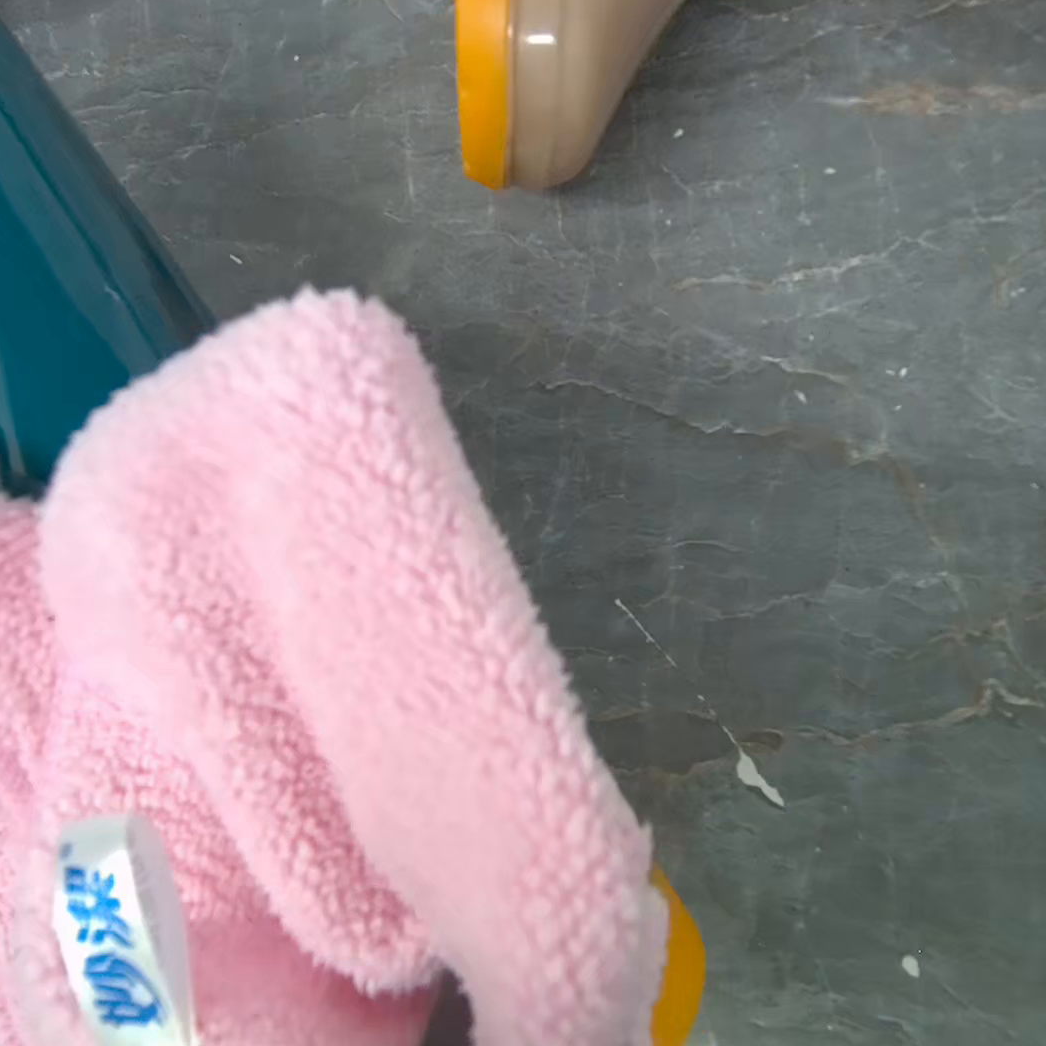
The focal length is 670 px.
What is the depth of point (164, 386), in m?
0.08
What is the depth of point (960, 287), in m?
0.19
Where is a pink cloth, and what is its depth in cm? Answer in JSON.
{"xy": [238, 646], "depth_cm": 7.6}
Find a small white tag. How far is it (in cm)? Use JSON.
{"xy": [118, 908], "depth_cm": 8.0}
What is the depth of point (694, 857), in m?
0.18
